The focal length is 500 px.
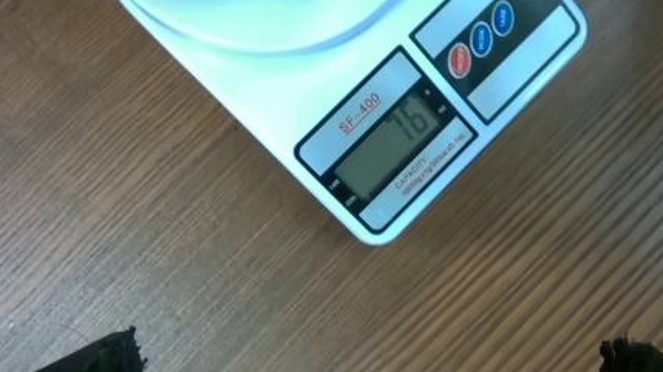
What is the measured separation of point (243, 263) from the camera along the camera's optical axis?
0.803ft

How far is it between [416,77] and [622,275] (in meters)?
0.153

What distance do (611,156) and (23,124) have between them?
284 mm

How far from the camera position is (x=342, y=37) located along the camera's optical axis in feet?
0.702

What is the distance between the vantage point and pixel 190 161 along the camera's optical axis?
0.243 m

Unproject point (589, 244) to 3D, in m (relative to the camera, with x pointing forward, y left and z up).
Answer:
(0.249, -0.135, -0.031)

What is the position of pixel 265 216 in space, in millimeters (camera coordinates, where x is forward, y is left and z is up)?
(244, 31, -15)

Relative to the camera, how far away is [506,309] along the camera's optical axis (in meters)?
0.249

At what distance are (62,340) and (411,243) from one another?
168 mm

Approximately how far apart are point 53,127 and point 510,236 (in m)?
0.223

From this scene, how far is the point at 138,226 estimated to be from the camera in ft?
0.797

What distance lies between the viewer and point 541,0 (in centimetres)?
22.5

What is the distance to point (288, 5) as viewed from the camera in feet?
0.682

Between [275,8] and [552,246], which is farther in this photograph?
[552,246]

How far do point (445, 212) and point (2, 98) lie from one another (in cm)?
21.0

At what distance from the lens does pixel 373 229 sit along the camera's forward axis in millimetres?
229

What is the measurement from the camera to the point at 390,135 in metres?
0.224

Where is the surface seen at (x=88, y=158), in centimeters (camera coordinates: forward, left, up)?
(24.1, 11.0, 1.3)

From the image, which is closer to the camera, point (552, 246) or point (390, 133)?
point (390, 133)

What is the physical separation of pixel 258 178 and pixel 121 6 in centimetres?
9.9

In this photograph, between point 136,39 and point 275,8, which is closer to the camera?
point 275,8
